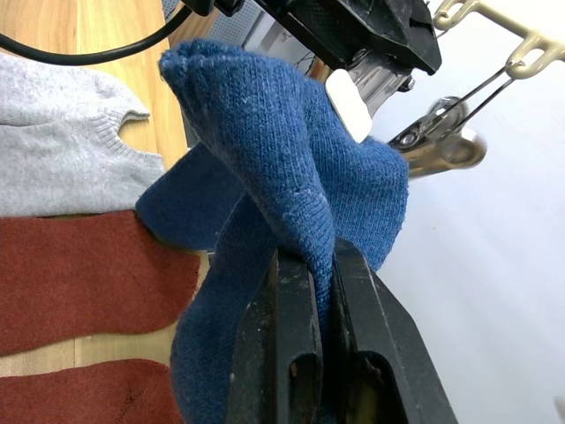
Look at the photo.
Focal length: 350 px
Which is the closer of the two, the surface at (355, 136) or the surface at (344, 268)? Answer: The surface at (344, 268).
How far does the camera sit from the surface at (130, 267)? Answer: 0.259 m.
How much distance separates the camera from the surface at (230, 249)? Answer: 0.114 m.
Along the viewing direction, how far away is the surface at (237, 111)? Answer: 0.070 m.
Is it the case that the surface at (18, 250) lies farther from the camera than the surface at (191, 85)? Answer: Yes.
